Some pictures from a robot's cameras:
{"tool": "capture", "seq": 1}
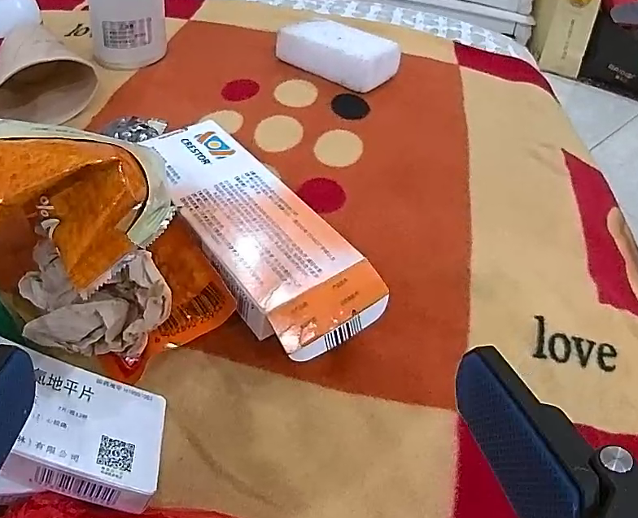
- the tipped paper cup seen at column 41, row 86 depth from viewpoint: 0.32 metres.
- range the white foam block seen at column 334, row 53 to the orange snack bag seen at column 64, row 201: 0.26 metres.
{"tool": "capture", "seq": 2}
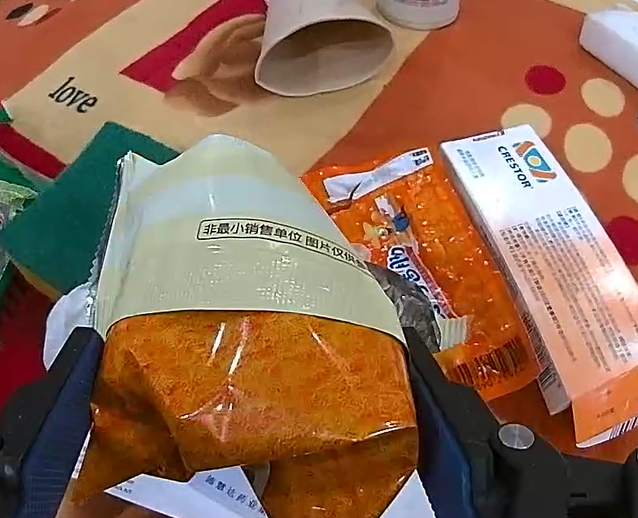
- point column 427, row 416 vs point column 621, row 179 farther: Point column 621, row 179.
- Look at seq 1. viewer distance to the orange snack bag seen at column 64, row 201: 0.16 metres.
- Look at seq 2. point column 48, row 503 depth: 0.07 metres.
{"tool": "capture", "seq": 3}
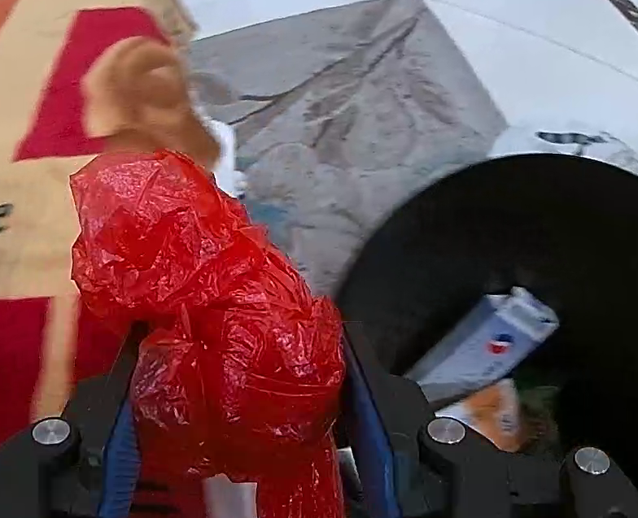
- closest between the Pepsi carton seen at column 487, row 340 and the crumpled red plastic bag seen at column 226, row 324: The crumpled red plastic bag.
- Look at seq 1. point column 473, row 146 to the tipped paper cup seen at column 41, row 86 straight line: 0.33 metres.
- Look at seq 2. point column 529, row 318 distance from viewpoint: 0.19 metres.
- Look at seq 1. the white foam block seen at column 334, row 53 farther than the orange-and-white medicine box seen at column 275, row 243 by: 0.13 metres.
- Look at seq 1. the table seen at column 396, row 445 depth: 0.20 metres.
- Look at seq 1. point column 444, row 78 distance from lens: 0.41 metres.
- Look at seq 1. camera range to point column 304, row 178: 0.30 metres.
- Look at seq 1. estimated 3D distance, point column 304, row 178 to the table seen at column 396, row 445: 0.16 metres.
